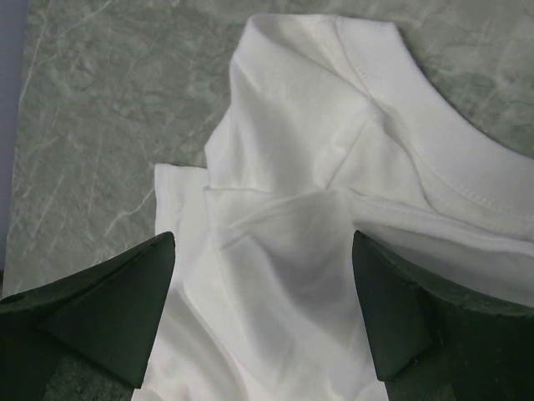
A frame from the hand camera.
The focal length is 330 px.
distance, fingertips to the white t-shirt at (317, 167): 1.8in
